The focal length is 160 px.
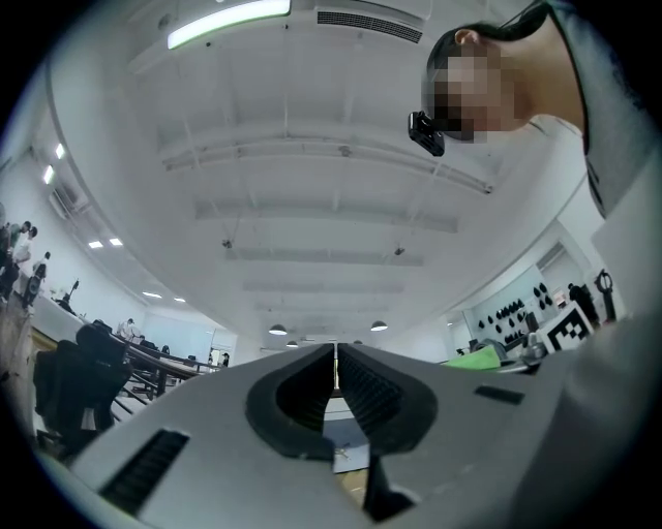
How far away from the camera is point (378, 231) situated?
3.259 m

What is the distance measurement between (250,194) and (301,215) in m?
0.967

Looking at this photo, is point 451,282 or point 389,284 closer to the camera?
point 451,282

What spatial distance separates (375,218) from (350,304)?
12.437 ft

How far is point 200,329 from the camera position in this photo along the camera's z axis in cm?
452.2

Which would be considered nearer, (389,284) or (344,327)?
(389,284)

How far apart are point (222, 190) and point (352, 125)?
2.316 m

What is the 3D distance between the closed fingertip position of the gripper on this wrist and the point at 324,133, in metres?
2.241

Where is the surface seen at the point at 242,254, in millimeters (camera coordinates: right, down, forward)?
(-2316, -244, 3641)

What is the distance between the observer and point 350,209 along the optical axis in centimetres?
277.8

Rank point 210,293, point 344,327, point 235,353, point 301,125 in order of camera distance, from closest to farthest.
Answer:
point 301,125, point 210,293, point 235,353, point 344,327

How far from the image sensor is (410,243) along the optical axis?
11.691ft

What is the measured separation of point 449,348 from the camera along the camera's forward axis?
3.442 meters

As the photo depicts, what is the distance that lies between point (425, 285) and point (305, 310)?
447.9 centimetres

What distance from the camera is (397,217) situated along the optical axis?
2.933 m

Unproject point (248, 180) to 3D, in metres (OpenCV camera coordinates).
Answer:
(-1.371, -1.365, 2.165)

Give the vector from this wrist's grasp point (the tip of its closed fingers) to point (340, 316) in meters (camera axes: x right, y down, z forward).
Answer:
(0.307, 2.193, 6.335)

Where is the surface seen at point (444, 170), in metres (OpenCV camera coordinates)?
(1.737, -1.468, 1.923)

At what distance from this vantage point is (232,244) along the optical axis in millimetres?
2340

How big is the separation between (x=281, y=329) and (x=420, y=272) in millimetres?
4565

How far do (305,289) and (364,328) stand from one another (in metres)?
4.164

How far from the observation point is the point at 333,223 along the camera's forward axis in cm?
296.8

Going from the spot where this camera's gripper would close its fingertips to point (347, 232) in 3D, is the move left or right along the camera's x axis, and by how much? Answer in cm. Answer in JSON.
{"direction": "right", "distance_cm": 28.1}

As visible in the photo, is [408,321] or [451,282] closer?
[451,282]

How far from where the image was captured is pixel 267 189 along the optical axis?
235.3 centimetres

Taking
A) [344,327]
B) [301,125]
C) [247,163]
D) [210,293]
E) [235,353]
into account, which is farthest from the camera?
[344,327]

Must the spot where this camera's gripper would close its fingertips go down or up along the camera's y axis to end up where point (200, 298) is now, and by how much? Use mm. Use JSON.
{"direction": "down", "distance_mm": 741}
